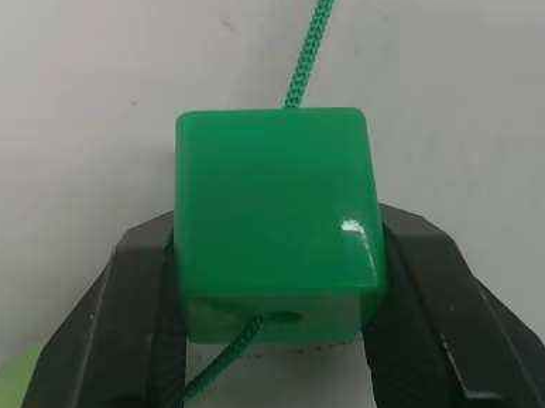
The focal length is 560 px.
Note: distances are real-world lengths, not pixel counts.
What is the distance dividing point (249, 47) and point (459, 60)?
0.042 m

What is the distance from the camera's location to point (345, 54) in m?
0.113

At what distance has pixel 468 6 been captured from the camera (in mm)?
116

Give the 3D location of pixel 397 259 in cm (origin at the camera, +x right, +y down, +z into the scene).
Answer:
(1.6, 0.7, 7.5)

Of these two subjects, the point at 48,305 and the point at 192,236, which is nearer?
the point at 192,236

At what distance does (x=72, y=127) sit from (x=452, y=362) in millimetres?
83

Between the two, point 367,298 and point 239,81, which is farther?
point 239,81

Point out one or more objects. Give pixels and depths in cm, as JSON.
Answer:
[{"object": "block", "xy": [278, 216], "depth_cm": 7.6}]

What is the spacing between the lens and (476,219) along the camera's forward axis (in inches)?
4.26

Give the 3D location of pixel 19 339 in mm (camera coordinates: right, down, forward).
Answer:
(-48, 26, 103)

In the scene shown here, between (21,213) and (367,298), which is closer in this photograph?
(367,298)

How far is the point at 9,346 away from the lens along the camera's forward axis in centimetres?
10.2

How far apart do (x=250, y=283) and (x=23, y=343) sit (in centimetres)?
5.6

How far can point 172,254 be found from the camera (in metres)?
0.077

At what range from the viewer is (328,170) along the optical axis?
0.079 meters

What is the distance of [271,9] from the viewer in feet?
0.375

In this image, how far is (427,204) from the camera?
0.109 meters
